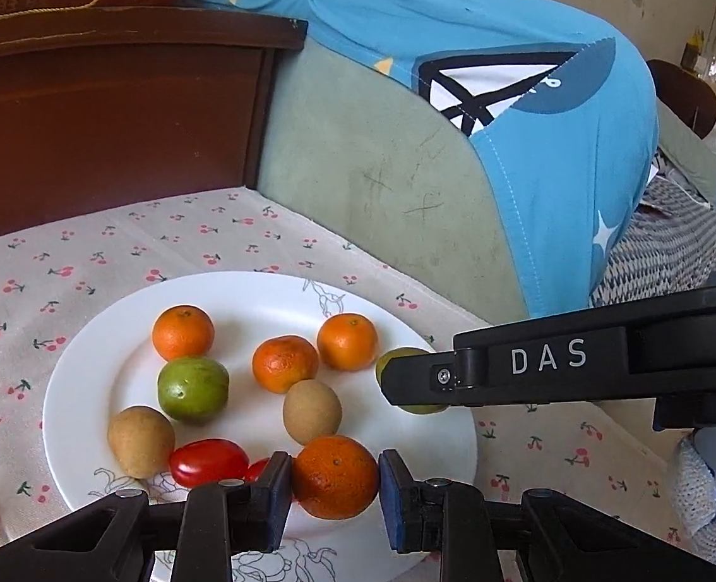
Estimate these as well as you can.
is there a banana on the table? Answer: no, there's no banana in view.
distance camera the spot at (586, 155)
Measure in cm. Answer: 23.4
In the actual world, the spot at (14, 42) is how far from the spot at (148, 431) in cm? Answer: 27.9
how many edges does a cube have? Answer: twelve edges
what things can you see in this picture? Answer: there's a white plate with orange, green, brown and red fruits, a black gripper, a tablecloth with a cherry print, a blue cloth and some dark wooden furniture.
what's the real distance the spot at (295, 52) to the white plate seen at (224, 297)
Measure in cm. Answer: 25.8
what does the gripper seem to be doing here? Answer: it seems to be picking up or placing a small orange fruit over a plate.
